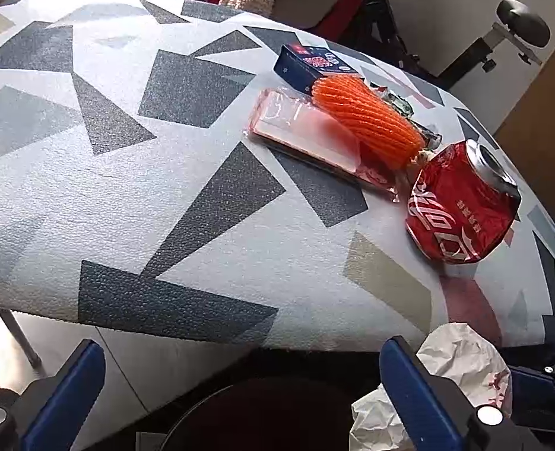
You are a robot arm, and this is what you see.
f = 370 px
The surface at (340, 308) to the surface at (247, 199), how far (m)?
Straight line: 0.103 m.
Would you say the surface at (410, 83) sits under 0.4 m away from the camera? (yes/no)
No
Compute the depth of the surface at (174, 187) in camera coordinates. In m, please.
It's 0.249 m away.
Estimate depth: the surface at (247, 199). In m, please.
It's roughly 0.269 m from the lens.
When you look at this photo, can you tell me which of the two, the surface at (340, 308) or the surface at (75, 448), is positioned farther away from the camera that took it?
The surface at (75, 448) sits farther back.
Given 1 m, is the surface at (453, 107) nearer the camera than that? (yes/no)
Yes
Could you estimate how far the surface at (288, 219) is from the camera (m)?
Its depth is about 0.271 m.
